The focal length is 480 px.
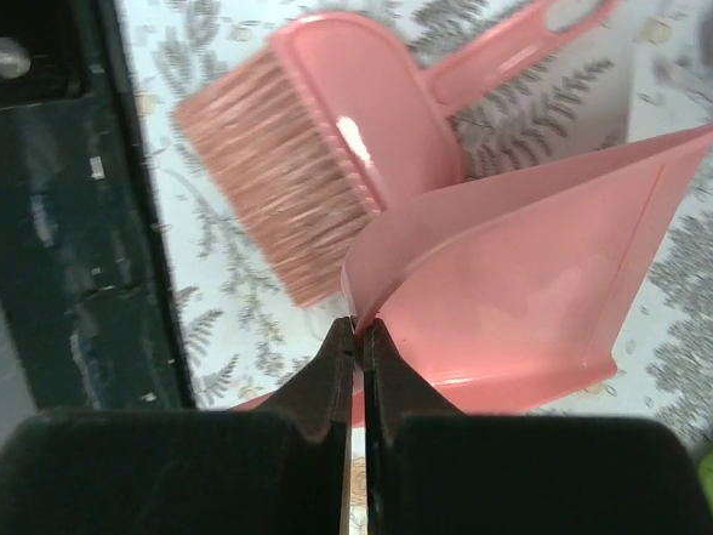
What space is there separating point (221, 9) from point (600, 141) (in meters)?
0.183

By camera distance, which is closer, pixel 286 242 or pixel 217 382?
pixel 286 242

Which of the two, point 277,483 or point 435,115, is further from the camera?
point 435,115

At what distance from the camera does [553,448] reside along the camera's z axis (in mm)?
32

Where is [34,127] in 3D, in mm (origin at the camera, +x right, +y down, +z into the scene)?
(-181, -79, 269)

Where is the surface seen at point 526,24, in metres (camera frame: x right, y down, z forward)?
(0.070, -0.099, 0.192)

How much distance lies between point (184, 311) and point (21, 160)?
0.128 metres

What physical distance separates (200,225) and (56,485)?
0.243 m

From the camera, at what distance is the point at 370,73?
21.2cm

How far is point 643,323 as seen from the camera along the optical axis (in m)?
0.224

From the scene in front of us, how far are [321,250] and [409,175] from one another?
0.191ft

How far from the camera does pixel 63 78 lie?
250 mm

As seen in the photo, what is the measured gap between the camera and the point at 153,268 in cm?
28.4

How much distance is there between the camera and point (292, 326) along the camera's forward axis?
27.0 centimetres

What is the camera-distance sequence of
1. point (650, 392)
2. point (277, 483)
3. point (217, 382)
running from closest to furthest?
1. point (277, 483)
2. point (650, 392)
3. point (217, 382)

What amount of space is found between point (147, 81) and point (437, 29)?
5.76 inches

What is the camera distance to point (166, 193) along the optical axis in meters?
0.260

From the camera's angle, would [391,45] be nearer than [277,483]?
No

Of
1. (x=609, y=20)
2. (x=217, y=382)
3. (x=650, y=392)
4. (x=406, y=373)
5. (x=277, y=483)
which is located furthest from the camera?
(x=217, y=382)

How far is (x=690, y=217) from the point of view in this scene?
0.205m

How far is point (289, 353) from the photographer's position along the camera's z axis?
0.907 ft

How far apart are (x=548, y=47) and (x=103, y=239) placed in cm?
25.8

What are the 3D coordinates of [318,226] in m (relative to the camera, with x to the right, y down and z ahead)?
(-0.019, -0.021, 0.238)
